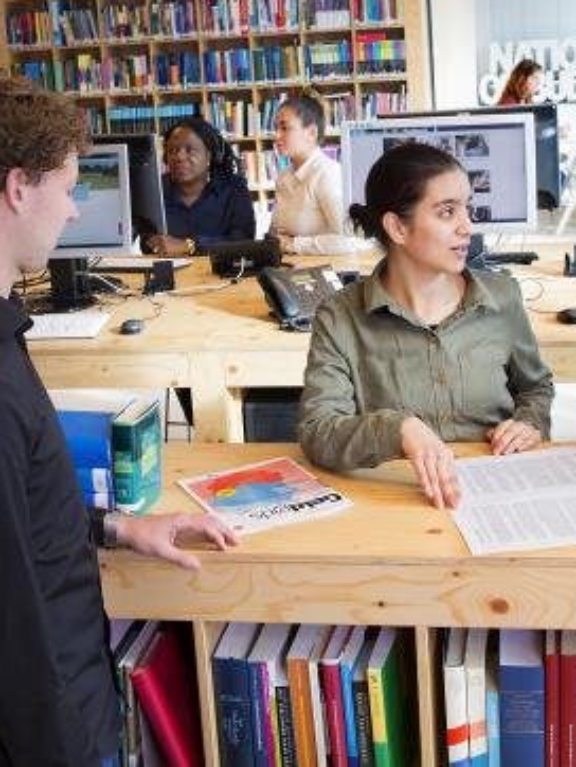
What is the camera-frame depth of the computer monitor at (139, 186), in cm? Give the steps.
Opposite edges: (118, 133), (160, 233)
Real size across the line of sight ≈ 38.8 cm
Apparent size = √((160 − 118)² + (233 − 133)²) = 108 px
Focal length ≈ 1270 px
Depth = focal length × real size / apparent size = 1270 × 38.8 / 108 = 456.3 cm
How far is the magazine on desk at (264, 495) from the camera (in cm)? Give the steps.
Opposite edges: (179, 482), (351, 505)
Real size across the line of sight ≈ 29.3 cm
Apparent size = √((351 − 179)² + (505 − 482)²) = 174 px
Depth = focal length × real size / apparent size = 1270 × 29.3 / 174 = 213.9 cm
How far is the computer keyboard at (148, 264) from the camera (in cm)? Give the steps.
Opposite edges: (92, 264), (191, 264)
Real size across the line of sight ≈ 38.4 cm
Apparent size = 191 − 92 = 99 px
Depth = focal length × real size / apparent size = 1270 × 38.4 / 99 = 492.6 cm
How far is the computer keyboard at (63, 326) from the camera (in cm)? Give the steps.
Opposite edges: (29, 328), (108, 322)
Real size across the line of sight ≈ 24.5 cm
Apparent size = √((108 − 29)² + (328 − 322)²) = 79 px
Depth = focal length × real size / apparent size = 1270 × 24.5 / 79 = 393.9 cm
